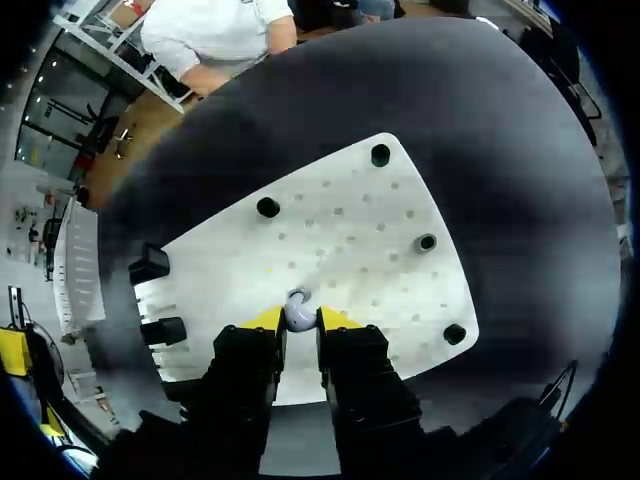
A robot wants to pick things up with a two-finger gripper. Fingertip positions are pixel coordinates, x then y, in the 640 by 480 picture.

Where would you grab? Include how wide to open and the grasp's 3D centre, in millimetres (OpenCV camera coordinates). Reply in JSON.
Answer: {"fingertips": [[171, 300], [198, 352]], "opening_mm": 49, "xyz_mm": [-103, 77, 140]}

